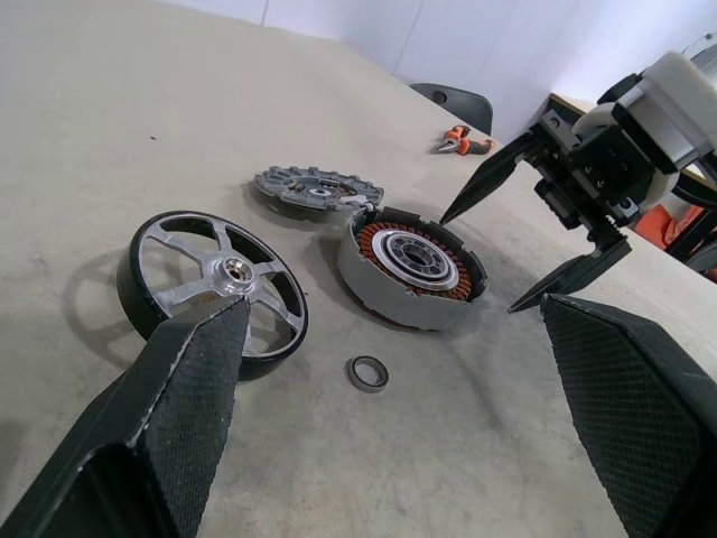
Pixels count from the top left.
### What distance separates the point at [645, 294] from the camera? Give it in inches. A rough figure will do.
~17 in

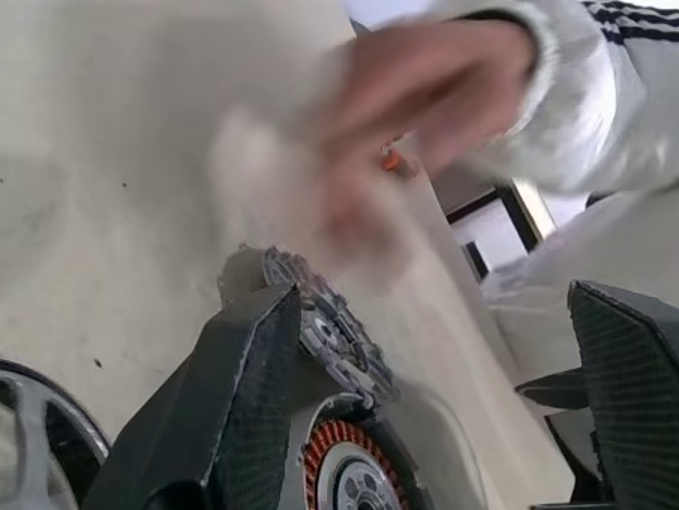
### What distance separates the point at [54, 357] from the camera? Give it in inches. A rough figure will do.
~6 in

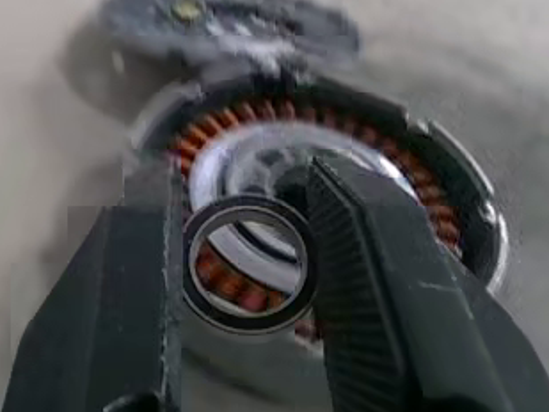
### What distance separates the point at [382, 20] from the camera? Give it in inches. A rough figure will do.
~11 in

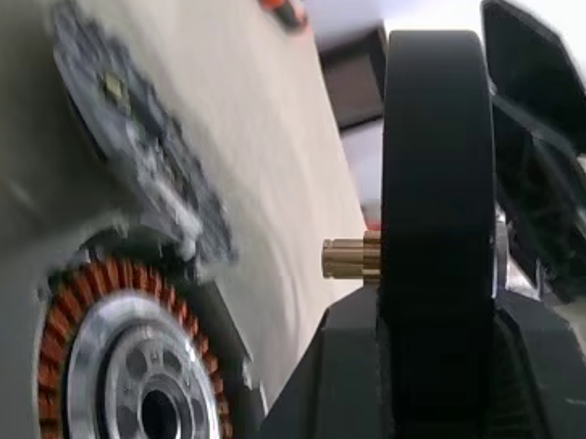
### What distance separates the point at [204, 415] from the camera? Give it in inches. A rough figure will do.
~7 in

